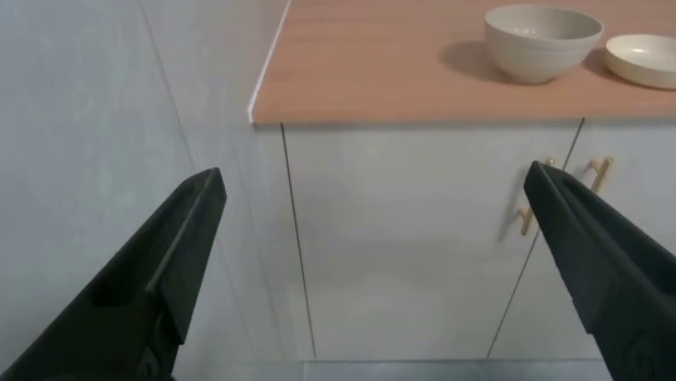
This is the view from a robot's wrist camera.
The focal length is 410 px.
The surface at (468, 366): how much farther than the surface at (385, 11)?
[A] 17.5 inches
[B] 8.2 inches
[B]
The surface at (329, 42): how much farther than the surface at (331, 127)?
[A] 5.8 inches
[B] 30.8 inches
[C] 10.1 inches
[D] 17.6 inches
[A]
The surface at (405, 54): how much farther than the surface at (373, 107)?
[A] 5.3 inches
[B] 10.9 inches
[A]
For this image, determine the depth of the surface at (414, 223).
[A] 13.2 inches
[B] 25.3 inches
[B]
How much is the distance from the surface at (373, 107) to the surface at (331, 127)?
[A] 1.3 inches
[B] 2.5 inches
[B]
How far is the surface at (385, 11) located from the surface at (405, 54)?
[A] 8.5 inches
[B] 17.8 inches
[A]
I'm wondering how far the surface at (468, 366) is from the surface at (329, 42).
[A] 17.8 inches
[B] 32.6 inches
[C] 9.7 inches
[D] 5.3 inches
[B]
